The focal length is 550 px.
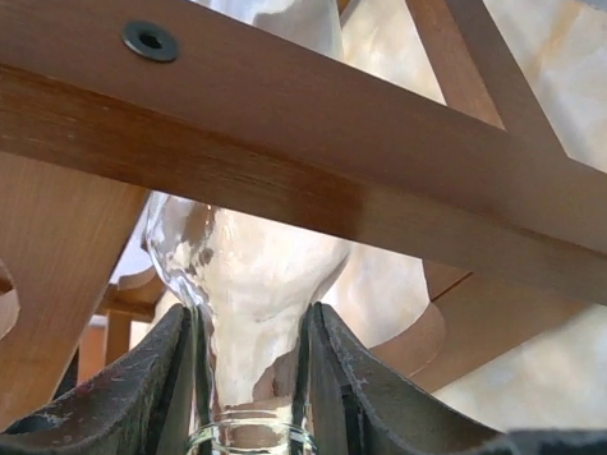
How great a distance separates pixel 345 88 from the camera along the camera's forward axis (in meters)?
0.096

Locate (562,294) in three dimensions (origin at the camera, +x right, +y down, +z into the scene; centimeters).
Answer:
(5.6, 1.4, 12.1)

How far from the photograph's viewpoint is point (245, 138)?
0.076 m

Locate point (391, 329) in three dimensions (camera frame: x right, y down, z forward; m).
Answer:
(0.033, 0.039, 0.213)

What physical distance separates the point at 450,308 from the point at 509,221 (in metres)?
0.043

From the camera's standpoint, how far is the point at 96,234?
0.313 ft

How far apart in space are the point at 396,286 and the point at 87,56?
6.58 inches

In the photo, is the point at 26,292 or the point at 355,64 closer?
the point at 26,292

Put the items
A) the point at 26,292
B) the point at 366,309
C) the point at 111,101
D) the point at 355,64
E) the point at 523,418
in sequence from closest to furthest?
the point at 111,101 → the point at 26,292 → the point at 523,418 → the point at 366,309 → the point at 355,64

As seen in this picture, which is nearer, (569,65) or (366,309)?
(569,65)

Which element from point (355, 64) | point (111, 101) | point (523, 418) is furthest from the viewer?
point (355, 64)

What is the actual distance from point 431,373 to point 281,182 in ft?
0.348

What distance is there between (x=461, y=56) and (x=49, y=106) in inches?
4.29

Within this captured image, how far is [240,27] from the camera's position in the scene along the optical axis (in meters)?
0.091

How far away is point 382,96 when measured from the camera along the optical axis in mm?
102

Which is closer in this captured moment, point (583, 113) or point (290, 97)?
point (290, 97)

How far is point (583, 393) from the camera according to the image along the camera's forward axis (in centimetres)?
14.2

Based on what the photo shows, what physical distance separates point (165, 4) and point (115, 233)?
3.9 cm

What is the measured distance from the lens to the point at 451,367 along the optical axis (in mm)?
164

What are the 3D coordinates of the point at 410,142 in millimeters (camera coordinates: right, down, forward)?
(18, -15, 97)

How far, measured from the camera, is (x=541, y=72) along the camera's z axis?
17.8 centimetres

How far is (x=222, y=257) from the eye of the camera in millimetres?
130

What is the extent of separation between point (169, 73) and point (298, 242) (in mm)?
64
